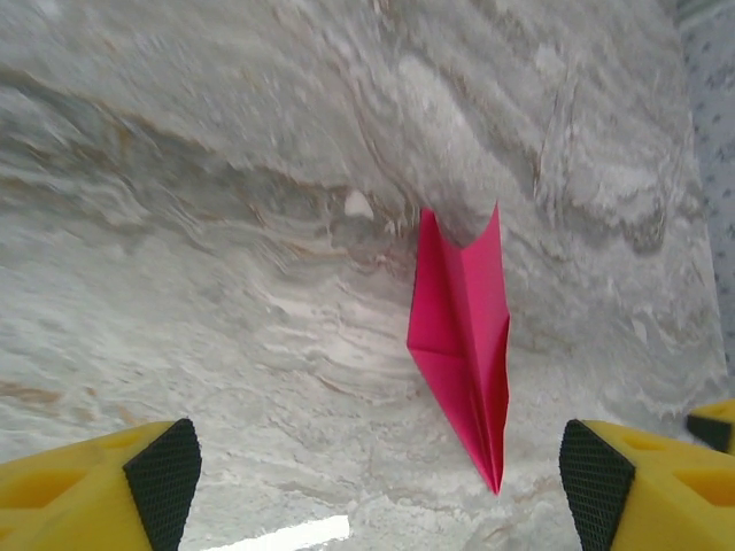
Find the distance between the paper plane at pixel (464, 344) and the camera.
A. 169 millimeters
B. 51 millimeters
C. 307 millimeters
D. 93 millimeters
C. 307 millimeters
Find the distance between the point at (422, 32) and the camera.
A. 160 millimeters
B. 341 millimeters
B. 341 millimeters
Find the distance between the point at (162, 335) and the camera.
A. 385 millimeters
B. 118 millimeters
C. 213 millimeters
C. 213 millimeters
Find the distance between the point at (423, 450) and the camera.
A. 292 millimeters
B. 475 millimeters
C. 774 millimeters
A. 292 millimeters
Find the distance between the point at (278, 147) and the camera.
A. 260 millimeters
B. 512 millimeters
A. 260 millimeters
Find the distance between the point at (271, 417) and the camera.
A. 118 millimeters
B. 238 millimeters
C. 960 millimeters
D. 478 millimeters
B. 238 millimeters
